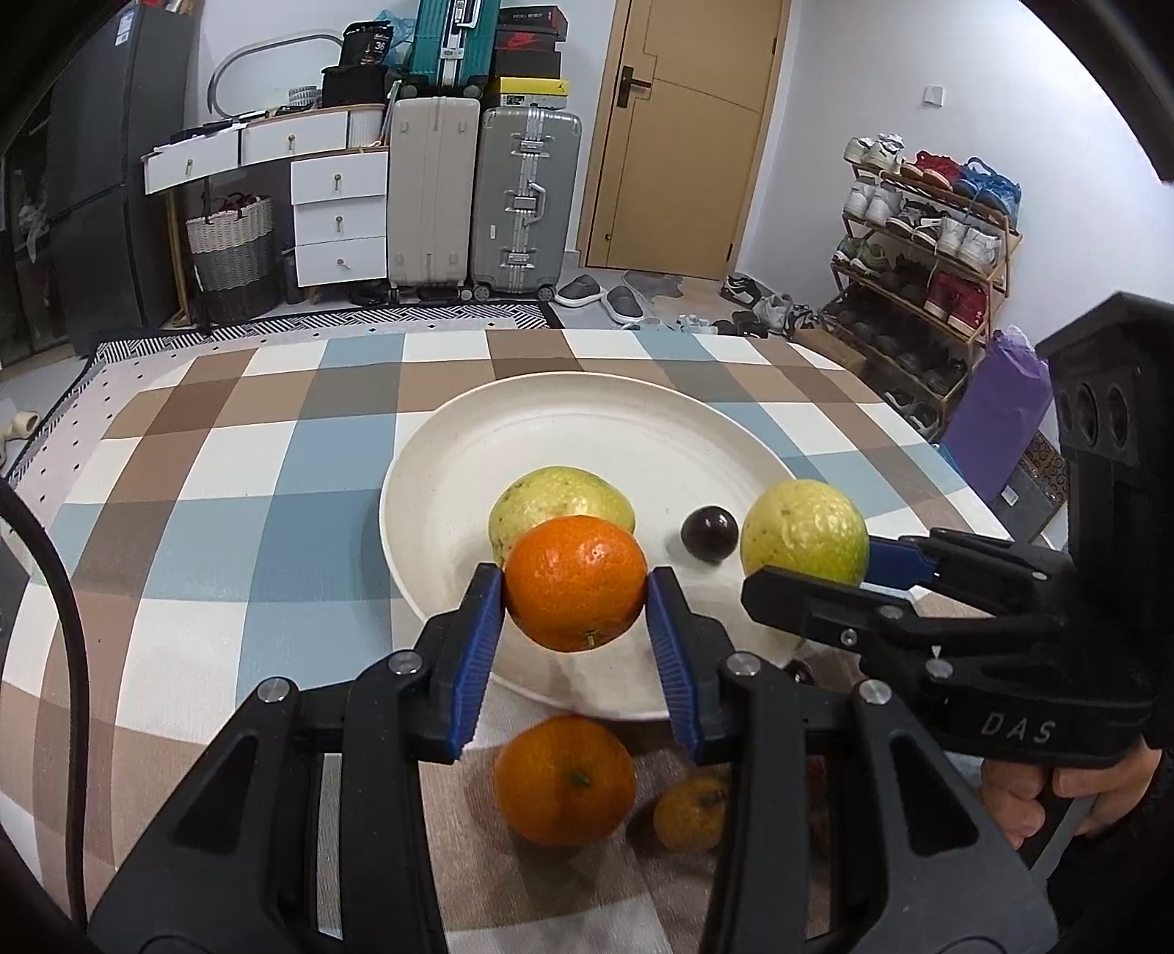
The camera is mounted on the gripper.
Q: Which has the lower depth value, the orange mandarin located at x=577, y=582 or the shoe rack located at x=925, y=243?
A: The orange mandarin.
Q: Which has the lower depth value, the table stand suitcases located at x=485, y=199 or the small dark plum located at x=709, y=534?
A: The small dark plum.
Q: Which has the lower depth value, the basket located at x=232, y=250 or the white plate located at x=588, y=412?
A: The white plate.
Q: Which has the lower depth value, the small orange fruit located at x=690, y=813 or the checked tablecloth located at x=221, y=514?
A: The small orange fruit.
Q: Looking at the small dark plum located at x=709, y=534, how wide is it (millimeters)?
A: Approximately 25mm.
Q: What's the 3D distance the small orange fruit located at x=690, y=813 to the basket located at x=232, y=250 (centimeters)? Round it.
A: Approximately 178cm.
